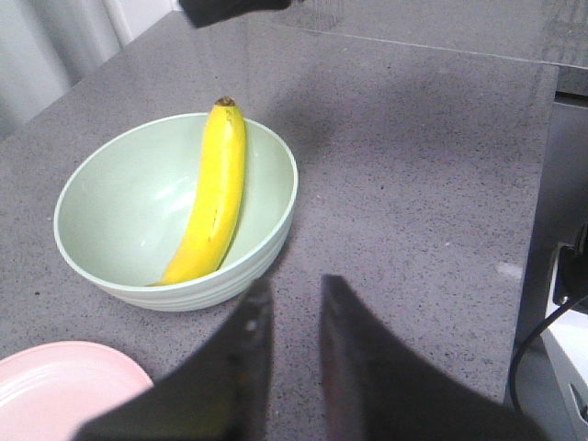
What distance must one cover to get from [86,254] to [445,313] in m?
0.29

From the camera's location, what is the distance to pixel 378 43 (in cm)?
68.2

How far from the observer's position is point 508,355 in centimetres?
35.3

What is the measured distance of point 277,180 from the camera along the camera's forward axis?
0.41m

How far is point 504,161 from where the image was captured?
497 mm

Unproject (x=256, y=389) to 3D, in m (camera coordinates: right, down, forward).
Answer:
(-0.005, 0.027, 0.065)

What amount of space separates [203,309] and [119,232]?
104 millimetres

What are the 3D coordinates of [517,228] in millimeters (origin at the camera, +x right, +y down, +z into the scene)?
(213, 25, 435)

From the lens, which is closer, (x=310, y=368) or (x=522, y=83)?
(x=310, y=368)

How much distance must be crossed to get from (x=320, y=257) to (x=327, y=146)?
161 millimetres

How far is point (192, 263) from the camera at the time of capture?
36.3 cm

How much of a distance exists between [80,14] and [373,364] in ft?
2.32

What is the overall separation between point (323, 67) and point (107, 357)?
47.1 cm

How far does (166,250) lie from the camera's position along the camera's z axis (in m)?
0.43

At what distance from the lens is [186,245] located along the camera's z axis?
381 millimetres

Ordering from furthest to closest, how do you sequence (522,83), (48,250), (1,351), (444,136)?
(522,83)
(444,136)
(48,250)
(1,351)

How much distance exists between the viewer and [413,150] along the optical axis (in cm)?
52.0

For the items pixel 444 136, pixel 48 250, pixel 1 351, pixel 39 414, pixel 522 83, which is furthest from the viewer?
pixel 522 83

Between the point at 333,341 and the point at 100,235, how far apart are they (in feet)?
1.13

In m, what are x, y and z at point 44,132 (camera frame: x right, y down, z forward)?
(-0.317, -0.088, 0.579)

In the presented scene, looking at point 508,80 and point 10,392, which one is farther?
point 508,80

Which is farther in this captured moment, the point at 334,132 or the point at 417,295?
the point at 334,132

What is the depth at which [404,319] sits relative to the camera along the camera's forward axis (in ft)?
1.24
